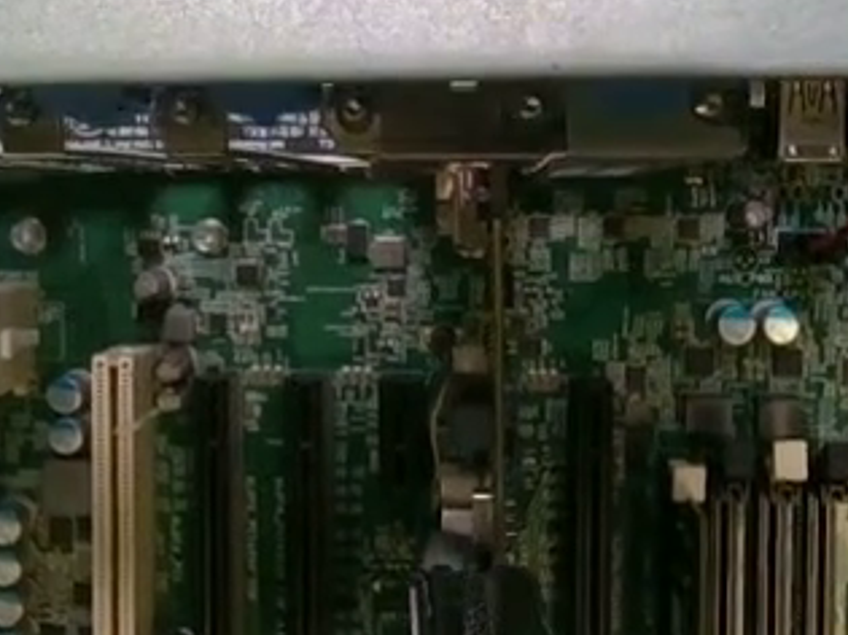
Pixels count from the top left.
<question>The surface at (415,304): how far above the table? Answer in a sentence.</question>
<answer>Measured up from the table, the surface at (415,304) is at 0.0 cm.</answer>
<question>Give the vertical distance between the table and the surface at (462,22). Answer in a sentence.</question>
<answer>The surface at (462,22) is 15.7 cm above the table.</answer>
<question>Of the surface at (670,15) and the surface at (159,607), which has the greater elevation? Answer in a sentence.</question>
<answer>Of the surface at (670,15) and the surface at (159,607), the surface at (670,15) is higher.</answer>
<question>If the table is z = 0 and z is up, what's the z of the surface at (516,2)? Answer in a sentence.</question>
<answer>The surface at (516,2) is 15.7 cm above the table.</answer>
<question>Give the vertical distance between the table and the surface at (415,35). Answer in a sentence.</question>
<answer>Relative to the table, the height of the surface at (415,35) is 15.7 cm.</answer>
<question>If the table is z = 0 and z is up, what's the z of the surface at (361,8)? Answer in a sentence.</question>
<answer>Relative to the table, the height of the surface at (361,8) is 15.7 cm.</answer>
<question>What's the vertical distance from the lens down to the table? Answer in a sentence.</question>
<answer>The camera is 23.8 cm above the table.</answer>
